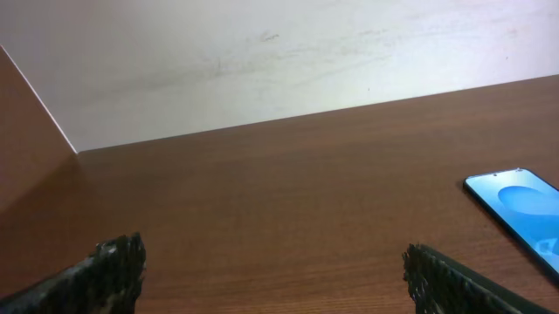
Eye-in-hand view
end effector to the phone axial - 0.19 m
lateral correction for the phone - right
